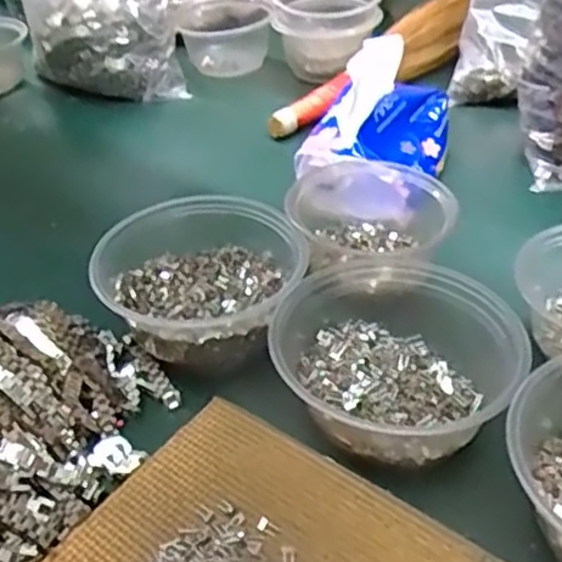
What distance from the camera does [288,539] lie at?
1.262 ft

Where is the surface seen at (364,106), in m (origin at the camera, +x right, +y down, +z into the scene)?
(0.065, -0.136, 0.594)

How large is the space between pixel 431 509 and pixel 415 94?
0.35 meters

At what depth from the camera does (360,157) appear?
0.58 meters

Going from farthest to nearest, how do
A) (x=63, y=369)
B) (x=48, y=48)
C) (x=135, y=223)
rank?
(x=48, y=48), (x=135, y=223), (x=63, y=369)

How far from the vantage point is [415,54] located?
30.53 inches

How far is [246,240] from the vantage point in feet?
1.87

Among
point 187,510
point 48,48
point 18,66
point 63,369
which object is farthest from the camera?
point 18,66

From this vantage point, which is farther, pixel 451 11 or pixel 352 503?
pixel 451 11

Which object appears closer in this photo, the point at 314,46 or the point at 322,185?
the point at 322,185

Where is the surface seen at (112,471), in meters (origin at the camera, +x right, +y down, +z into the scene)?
(-0.092, 0.104, 0.422)

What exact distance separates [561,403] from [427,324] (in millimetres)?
93

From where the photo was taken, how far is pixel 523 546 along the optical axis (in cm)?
39.6

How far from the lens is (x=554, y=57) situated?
0.60m

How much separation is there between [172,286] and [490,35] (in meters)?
0.42

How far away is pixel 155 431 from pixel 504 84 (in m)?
0.49

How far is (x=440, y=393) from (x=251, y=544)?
141 millimetres

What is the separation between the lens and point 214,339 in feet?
1.50

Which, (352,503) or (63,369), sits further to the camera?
(63,369)

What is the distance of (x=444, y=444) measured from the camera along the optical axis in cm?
41.1

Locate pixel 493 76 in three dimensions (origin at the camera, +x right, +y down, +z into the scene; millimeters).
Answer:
(202, -196, 733)

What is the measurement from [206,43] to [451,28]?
0.869 ft

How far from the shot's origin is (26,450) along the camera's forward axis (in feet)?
1.32
